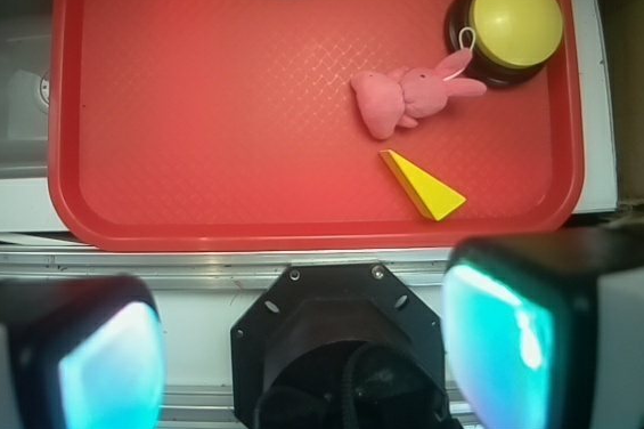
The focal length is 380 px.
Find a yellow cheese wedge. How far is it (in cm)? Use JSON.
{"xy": [423, 185], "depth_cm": 26.5}
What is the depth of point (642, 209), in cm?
28.9
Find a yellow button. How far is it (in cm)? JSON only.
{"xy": [511, 24], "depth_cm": 26.4}
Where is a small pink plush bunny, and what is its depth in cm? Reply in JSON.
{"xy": [408, 95], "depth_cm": 26.4}
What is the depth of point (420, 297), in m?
0.287
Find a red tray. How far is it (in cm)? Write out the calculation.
Location: (185, 136)
Edges: (51, 68), (576, 68)
Size in the image = 576 - 51 = 525 px
Actual size: about 41.7 cm
Depth = focal length * actual size / size in the image = 380 * 41.7 / 525 = 30.2 cm
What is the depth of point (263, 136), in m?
0.294
